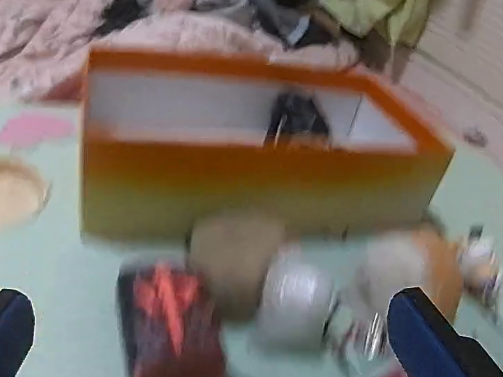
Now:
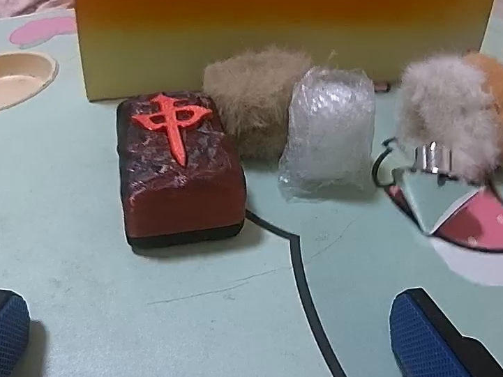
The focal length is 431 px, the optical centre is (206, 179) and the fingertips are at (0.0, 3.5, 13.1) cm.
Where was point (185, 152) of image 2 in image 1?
[181, 335]
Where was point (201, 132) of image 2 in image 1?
[194, 313]
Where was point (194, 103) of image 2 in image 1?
[188, 280]
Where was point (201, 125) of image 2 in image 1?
[193, 308]
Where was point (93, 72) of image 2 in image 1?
[92, 220]
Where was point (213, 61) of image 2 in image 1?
[200, 219]
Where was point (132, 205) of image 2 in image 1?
out of view
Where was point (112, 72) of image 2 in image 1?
[109, 219]
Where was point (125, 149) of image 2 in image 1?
[128, 323]
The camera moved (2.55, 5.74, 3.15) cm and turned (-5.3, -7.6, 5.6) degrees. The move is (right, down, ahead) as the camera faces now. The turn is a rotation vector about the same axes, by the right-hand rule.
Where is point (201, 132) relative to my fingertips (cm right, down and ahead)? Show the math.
Match in image 1: (194, 313)
Lens distortion: small
Corrected for the turn = (194, 313) rotated by (5.3, 7.6, -5.6) degrees = (262, 269)
Shift in y = 269 − 132 = 137 px
Pixels from centre = 269 − 179 = 90 px
Depth = (focal length × move down − pixels from centre × move ahead) / shift = (431 × 5.74 − 90 × 3.15) / 137 = (2473.94 − 283.5) / 137 = 2190.44 / 137 = 16.0 cm
Right of the camera = (x − centre x) × depth / focal length = (201 − 206) × 16.0 / 431 = -0.2 cm
Down from the camera = (y − centre y) × depth / focal length = (132 − 179) × 16.0 / 431 = -1.7 cm
From the fingertips = (right, down, depth) − fingertips = (-0.2, -1.7, 16.0) − (0.0, 3.5, 13.1) = (-0.2, -5.2, 2.9) cm
Between the fingers? no
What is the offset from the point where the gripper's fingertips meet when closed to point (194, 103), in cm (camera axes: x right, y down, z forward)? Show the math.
Match in image 1: (188, 280)
Lens distortion: small
Corrected for the turn = (188, 280) rotated by (5.3, 7.6, -5.6) degrees = (253, 238)
Shift in y = 238 − 103 = 135 px
Pixels from centre = 238 − 179 = 59 px
Depth = (focal length × move down − pixels from centre × move ahead) / shift = (431 × 5.74 − 59 × 3.15) / 135 = (2473.94 − 185.85) / 135 = 2288.09 / 135 = 16.9 cm
Right of the camera = (x − centre x) × depth / focal length = (194 − 206) × 16.9 / 431 = -0.5 cm
Down from the camera = (y − centre y) × depth / focal length = (103 − 179) × 16.9 / 431 = -3.0 cm
From the fingertips = (right, down, depth) − fingertips = (-0.5, -3.0, 16.9) − (0.0, 3.5, 13.1) = (-0.5, -6.5, 3.8) cm
Between the fingers? no
